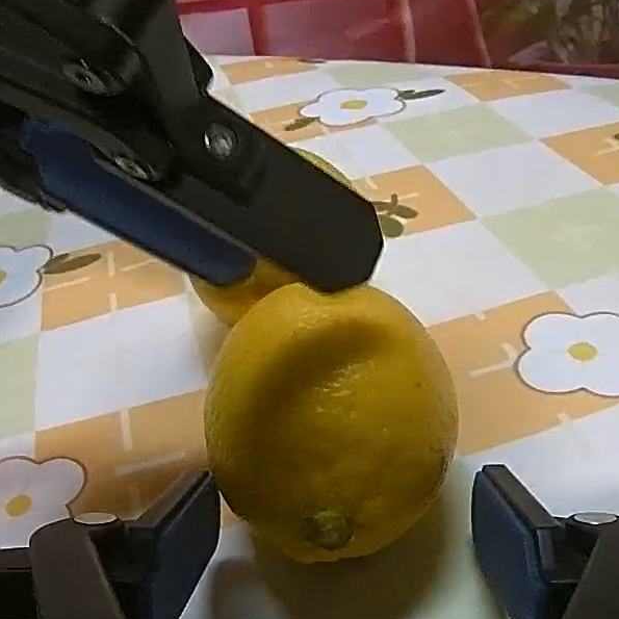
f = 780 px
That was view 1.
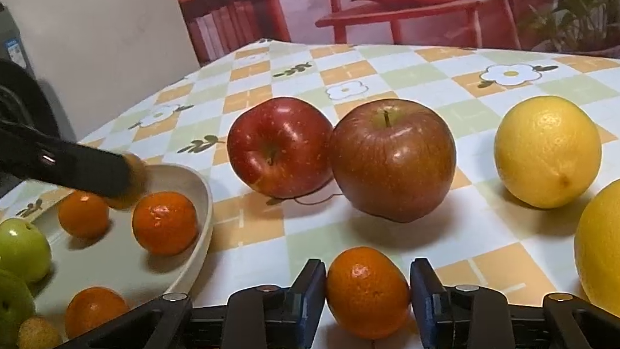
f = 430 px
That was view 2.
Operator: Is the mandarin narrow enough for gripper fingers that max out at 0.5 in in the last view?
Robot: No.
